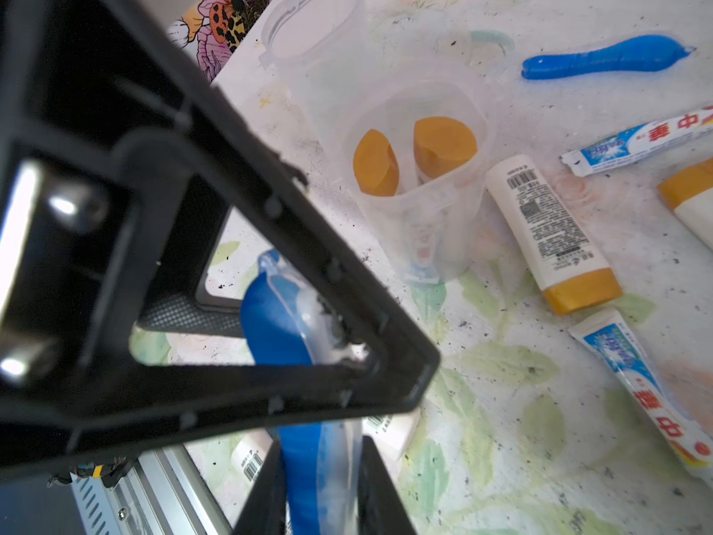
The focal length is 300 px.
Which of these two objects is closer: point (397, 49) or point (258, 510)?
point (258, 510)

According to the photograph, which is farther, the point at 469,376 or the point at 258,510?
the point at 469,376

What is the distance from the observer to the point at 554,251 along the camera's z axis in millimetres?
226

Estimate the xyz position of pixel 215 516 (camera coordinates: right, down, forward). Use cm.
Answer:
(-12.4, 20.5, 24.2)

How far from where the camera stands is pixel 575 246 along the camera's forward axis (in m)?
0.22

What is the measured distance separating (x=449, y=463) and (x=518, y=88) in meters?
0.31

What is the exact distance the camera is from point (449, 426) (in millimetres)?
225

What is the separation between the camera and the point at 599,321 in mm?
217

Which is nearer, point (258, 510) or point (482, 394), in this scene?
point (258, 510)

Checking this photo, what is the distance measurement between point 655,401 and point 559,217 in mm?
115

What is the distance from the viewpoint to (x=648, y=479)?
192 millimetres

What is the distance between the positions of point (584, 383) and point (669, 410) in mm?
37

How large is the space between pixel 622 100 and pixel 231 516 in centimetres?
46.0

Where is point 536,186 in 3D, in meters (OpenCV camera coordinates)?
(0.130, -0.055, 0.242)

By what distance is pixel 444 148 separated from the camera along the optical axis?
168mm

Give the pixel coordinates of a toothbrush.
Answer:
(275, 334)

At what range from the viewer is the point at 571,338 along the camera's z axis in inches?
8.92

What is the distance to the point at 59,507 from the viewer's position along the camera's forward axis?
28.4 centimetres
